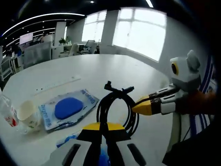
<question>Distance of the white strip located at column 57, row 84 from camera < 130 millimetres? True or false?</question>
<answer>false</answer>
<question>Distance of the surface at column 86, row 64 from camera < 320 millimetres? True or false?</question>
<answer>false</answer>
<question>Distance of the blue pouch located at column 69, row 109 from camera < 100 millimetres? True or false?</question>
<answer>false</answer>
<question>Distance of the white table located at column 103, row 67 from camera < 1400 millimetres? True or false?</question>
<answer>true</answer>
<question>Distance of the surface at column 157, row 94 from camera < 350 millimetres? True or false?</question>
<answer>true</answer>
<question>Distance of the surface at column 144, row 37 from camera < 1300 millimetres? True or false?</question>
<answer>false</answer>
